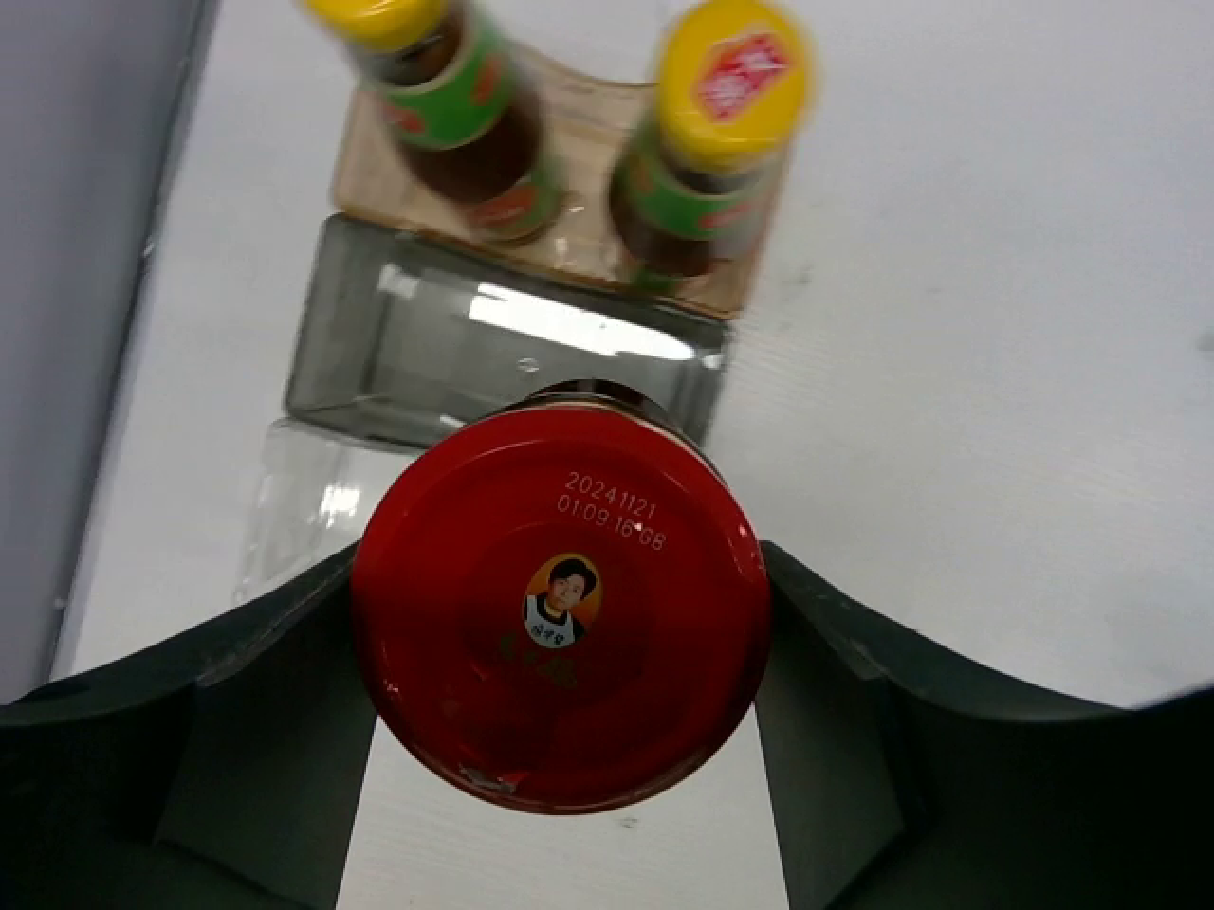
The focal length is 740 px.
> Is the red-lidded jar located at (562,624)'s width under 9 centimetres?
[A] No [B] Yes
B
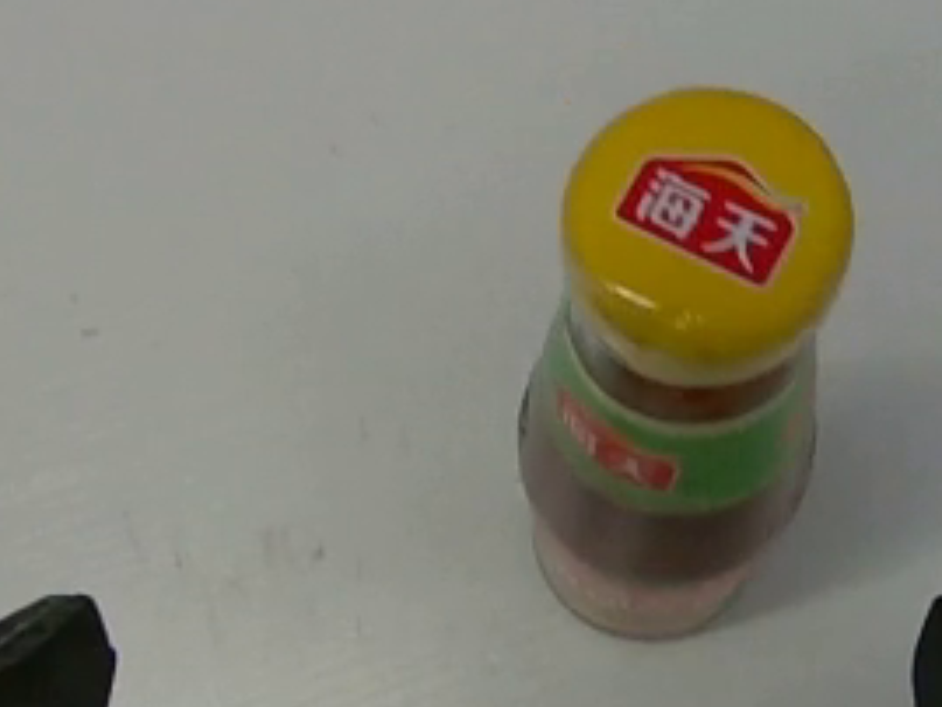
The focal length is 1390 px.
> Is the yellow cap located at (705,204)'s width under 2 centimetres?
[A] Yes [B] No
B
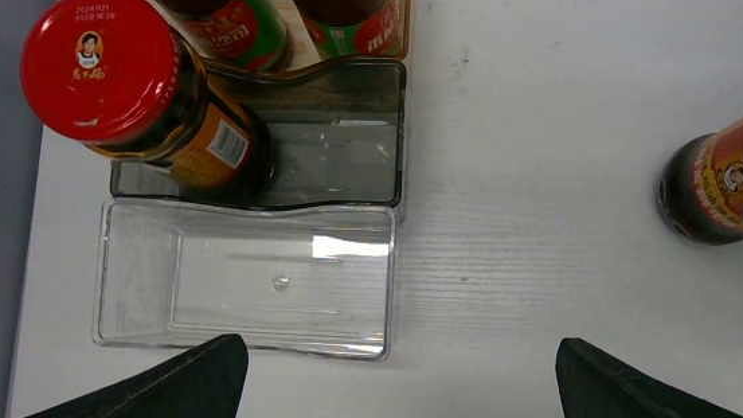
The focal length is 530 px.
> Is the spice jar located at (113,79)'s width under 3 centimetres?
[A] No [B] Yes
A
